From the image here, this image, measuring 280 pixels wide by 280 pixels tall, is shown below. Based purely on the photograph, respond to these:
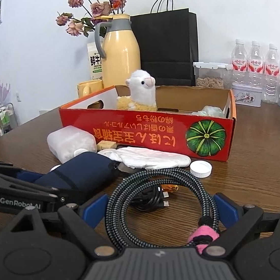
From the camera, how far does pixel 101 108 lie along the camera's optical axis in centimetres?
48.9

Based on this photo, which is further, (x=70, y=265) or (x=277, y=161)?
(x=277, y=161)

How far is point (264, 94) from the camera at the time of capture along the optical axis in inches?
21.99

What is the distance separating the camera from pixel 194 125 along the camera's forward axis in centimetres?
25.8

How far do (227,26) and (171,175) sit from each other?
690mm

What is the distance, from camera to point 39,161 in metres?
0.320

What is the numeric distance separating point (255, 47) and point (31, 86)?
1.531 meters

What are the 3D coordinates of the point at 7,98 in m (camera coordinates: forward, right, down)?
(1.645, -1.442, -0.466)

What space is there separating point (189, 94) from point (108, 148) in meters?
0.263

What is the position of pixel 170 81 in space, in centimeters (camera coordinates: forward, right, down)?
(66.3, 10.7, -21.7)

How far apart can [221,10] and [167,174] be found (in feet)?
2.348

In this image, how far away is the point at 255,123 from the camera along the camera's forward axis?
0.402 m

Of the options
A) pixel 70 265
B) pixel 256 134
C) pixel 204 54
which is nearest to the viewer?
pixel 70 265

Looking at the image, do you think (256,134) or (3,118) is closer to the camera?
(256,134)

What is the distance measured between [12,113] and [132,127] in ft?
6.106

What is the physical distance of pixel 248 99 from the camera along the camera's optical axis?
1.727ft

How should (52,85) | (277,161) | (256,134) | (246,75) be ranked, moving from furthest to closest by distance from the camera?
(52,85), (246,75), (256,134), (277,161)

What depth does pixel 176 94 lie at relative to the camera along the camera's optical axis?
0.477m

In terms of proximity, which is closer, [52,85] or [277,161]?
[277,161]

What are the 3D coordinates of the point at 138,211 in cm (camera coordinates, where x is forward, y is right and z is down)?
(19.9, -0.2, 7.8)

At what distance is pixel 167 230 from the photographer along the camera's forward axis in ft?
0.562

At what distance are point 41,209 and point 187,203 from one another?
0.153m

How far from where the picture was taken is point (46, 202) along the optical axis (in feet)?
0.447
